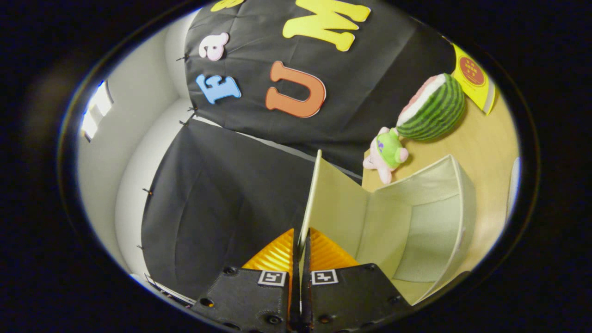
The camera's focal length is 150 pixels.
(1) How much farther into the scene does pixel (x=231, y=166) lie than pixel (x=324, y=273)?
(A) 84.9 cm (B) 172.1 cm (C) 41.9 cm
Solution: A
(2) What is the depth value of pixel (x=313, y=248)?
(A) 5.6 cm (B) 9.9 cm
Solution: B
(3) Would pixel (x=250, y=263) be more than 5 cm from the camera in this shot?
(A) Yes (B) No
Solution: A
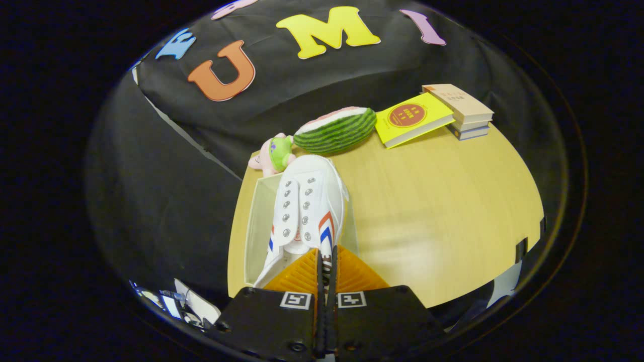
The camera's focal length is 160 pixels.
(4) How much farther into the scene does pixel (x=312, y=94) lie than pixel (x=412, y=259)?
(A) 41.4 cm (B) 29.3 cm
Solution: B
(5) What is the depth value of pixel (x=243, y=74)?
(A) 130.9 cm (B) 45.3 cm (C) 222.6 cm (D) 77.0 cm
Solution: B
(6) Would pixel (x=244, y=104) be more than 100 cm from the camera in this shot?
(A) No (B) Yes
Solution: A
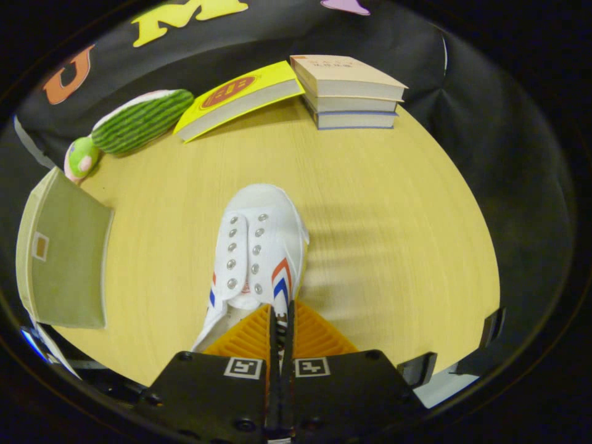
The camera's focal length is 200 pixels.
(7) How much farther into the scene does pixel (x=119, y=185) lie than pixel (x=256, y=341)?
(A) 38.8 cm (B) 71.1 cm (C) 21.1 cm
Solution: C
(8) What is the depth value of pixel (x=417, y=213)?
(A) 15.9 cm (B) 26.4 cm (C) 5.8 cm (D) 9.6 cm
Solution: B
(9) Would pixel (x=413, y=230) be more than 20 cm from the camera in this shot?
(A) No (B) Yes
Solution: B
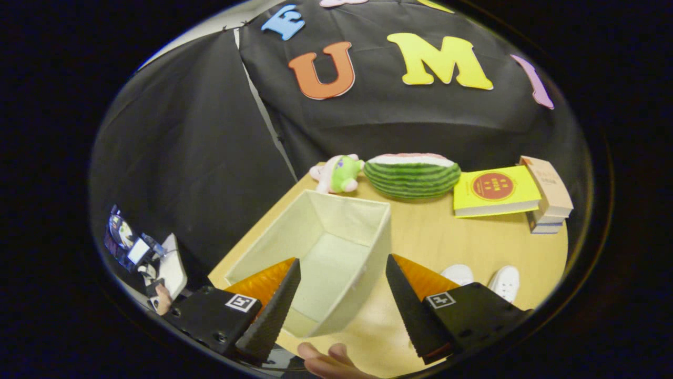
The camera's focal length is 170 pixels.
(10) What is the depth value of pixel (x=297, y=189)?
(A) 17.8 cm (B) 35.1 cm (C) 136.2 cm (D) 69.1 cm
Solution: D
(11) Would pixel (x=228, y=188) be more than 30 cm from the camera in this shot?
(A) No (B) Yes
Solution: B
